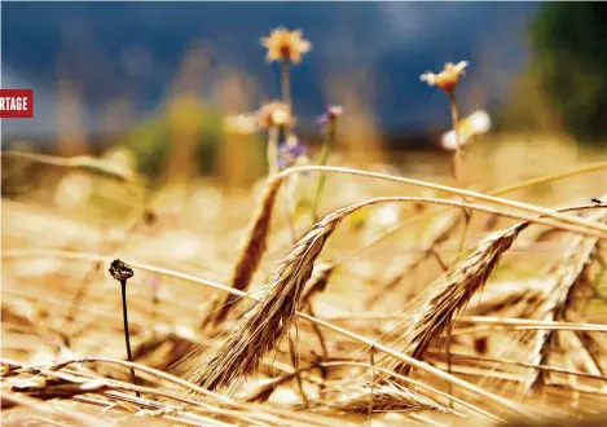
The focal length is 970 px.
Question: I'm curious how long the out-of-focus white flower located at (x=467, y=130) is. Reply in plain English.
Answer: Measured end to end, the out-of-focus white flower located at (x=467, y=130) is approximately 1.4 inches.

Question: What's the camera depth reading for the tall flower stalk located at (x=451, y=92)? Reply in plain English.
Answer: The camera is separated from the tall flower stalk located at (x=451, y=92) by 21.1 inches.

